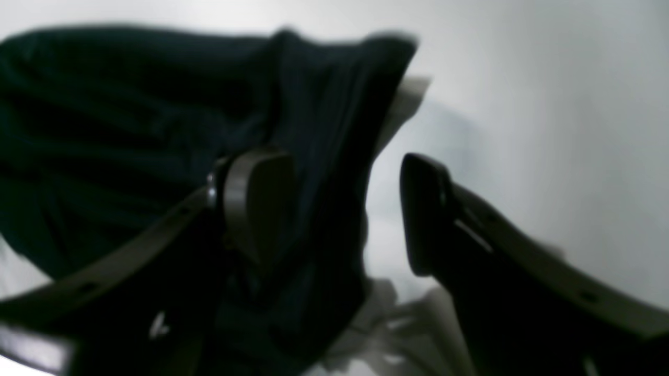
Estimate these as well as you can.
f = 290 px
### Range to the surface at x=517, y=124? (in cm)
about 15.5 cm

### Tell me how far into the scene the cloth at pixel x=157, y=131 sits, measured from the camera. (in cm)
about 18.1 cm

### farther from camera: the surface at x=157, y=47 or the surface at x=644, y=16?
the surface at x=157, y=47

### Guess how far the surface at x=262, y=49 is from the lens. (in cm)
about 16.8 cm

